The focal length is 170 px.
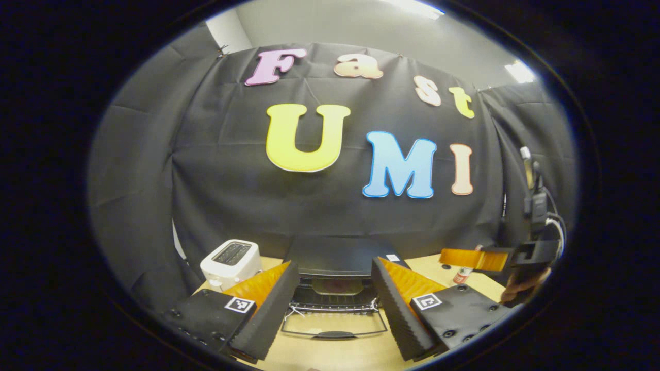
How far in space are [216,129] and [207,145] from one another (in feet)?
0.308

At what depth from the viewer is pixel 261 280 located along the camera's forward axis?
9.8 centimetres

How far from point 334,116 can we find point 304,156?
23.1cm

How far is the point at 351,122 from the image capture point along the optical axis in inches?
24.96

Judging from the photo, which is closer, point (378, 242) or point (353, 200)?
point (378, 242)

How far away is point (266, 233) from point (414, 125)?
0.864 meters

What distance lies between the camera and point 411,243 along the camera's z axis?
2.249ft

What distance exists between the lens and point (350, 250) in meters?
0.467

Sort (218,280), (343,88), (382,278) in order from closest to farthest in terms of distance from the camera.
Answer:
1. (382,278)
2. (218,280)
3. (343,88)

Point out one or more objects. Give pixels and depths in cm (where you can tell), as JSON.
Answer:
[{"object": "white two-slot toaster", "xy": [230, 263], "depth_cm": 35.3}, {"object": "black electric oven", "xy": [337, 257], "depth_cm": 42.1}, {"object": "pale wooden table", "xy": [356, 351]}, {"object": "wire rack", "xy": [333, 301]}]

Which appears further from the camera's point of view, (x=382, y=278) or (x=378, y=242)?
(x=378, y=242)

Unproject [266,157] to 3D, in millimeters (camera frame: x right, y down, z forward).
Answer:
(-256, -145, 617)

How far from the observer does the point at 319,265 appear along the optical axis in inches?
14.62

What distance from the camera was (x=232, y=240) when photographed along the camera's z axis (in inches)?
19.09

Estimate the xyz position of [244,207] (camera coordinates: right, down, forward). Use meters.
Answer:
(-0.367, 0.091, 0.628)

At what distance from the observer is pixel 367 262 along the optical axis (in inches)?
15.67

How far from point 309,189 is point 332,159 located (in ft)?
0.518

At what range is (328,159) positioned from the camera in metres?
0.623
